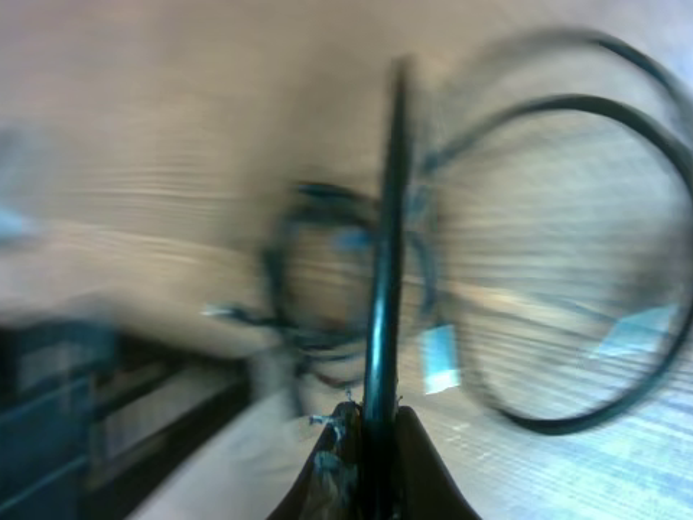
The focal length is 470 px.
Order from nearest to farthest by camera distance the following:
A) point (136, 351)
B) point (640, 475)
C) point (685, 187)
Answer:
1. point (136, 351)
2. point (685, 187)
3. point (640, 475)

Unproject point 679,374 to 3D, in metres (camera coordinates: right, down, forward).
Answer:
(0.144, 0.050, 0.189)

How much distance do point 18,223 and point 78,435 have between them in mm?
684

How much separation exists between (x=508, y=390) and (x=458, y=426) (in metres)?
0.04

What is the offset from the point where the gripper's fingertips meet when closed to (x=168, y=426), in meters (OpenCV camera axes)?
(-0.065, 0.019, 0.060)

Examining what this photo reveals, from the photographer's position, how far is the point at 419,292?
10.68 inches

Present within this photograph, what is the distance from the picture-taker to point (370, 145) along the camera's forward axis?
28.1cm

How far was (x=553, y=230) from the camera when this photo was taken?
8.54 inches

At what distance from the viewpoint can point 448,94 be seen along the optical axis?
0.800ft

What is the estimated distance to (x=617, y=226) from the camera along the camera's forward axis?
19.9cm

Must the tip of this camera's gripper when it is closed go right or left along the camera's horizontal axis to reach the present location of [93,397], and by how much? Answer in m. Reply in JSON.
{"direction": "left", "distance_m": 0.080}

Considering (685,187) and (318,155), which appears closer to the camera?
(685,187)

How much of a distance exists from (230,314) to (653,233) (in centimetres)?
30.8

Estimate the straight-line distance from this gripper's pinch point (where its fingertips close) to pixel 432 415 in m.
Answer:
0.20

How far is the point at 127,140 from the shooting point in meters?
0.47

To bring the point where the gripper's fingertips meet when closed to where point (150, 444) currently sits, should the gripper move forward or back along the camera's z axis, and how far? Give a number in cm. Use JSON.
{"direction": "forward", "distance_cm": 5.4}

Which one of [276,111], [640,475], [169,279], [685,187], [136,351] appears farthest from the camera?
[169,279]

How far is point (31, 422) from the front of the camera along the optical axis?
13.3 cm

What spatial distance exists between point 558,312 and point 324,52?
8.22 inches

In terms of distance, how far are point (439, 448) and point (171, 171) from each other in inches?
12.57

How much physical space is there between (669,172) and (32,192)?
710 mm

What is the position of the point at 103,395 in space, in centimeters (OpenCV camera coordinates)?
(-7.1, 4.0, 14.3)

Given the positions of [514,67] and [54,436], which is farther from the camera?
[514,67]

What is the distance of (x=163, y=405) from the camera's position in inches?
6.12

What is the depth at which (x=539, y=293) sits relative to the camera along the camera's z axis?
0.23 meters

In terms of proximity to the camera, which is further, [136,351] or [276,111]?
[276,111]

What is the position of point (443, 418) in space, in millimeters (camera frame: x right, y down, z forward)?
(58, 93, 272)
